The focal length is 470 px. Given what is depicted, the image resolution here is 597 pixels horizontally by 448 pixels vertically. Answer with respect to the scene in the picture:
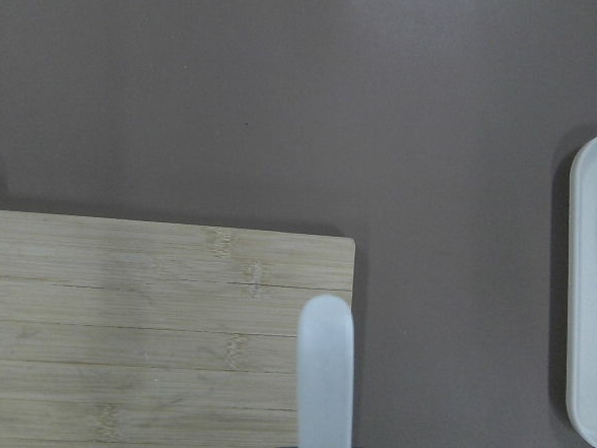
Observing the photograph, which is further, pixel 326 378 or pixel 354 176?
pixel 354 176

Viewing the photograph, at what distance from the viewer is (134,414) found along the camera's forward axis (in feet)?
0.905

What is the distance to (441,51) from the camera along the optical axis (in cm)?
33.1

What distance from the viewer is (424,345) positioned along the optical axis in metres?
0.320

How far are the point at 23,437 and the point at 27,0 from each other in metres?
0.265

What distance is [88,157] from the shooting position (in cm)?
29.4

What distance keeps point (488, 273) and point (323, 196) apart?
0.127 m

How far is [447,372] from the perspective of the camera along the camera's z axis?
321mm

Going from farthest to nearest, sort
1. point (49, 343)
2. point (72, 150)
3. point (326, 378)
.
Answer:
1. point (72, 150)
2. point (49, 343)
3. point (326, 378)

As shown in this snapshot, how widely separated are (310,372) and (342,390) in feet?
0.036

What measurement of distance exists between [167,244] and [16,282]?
0.288ft

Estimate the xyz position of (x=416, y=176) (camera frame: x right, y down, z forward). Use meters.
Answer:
(0.081, -0.033, 0.324)

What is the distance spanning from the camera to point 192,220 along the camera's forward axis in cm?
30.1

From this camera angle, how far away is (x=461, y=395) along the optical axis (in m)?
0.322

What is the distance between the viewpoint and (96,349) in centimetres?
27.4

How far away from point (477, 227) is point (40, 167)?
289mm

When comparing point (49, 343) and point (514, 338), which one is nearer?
point (49, 343)

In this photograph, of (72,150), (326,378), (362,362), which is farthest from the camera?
(362,362)

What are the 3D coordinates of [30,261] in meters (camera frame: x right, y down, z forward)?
(-0.156, 0.022, 0.271)

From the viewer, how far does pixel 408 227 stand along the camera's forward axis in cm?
32.2

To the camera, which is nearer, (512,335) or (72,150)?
(72,150)

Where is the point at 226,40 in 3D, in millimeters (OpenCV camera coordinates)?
(-47, -121, 309)

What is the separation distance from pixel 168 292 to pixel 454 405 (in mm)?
204
